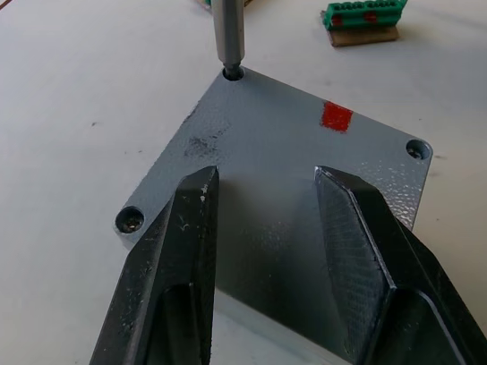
How much jaw opening does the green connector @ <379, 12> require? about 1.4cm
How far is the green connector @ <379, 12> from me, looking through this camera? about 20.5cm
How long is it, the green connector @ <379, 12>? about 4.6cm
